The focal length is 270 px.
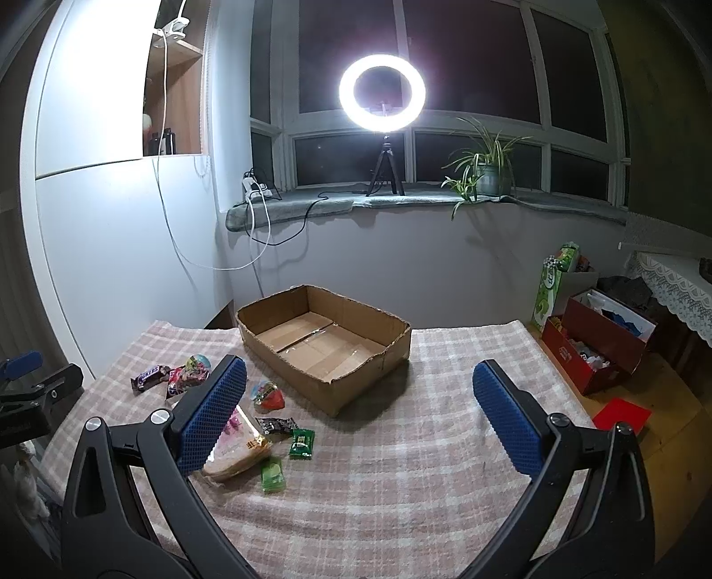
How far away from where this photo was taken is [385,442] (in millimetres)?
269

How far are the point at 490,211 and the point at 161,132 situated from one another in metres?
1.132

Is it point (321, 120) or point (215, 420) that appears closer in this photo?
point (215, 420)

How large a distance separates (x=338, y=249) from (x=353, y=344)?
440 mm

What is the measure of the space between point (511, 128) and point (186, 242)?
1718 mm

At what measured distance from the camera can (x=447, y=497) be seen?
192 mm

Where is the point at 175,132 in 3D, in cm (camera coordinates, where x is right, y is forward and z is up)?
(-62.8, 68.3, 51.0)

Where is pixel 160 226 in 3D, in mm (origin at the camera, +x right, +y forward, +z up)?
(-498, 553, 137)

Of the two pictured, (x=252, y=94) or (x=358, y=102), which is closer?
(x=358, y=102)

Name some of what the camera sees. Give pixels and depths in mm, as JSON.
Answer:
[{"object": "potted green spider plant", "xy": [487, 171], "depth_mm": 690}, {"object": "shallow open brown cardboard box", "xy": [324, 342], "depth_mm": 456}, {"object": "pink-and-cream plaid cloth", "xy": [401, 467], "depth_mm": 234}, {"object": "black tripod", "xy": [386, 152], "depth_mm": 786}]

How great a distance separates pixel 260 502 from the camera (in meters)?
0.191

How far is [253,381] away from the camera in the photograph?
36.8cm

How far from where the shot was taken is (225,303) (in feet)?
2.897

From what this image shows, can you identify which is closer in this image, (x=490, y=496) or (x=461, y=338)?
(x=490, y=496)

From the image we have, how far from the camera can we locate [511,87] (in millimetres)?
1158

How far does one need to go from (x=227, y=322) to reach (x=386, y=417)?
833mm

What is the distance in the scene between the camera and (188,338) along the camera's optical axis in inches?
18.30

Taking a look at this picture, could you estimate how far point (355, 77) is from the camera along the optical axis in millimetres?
677
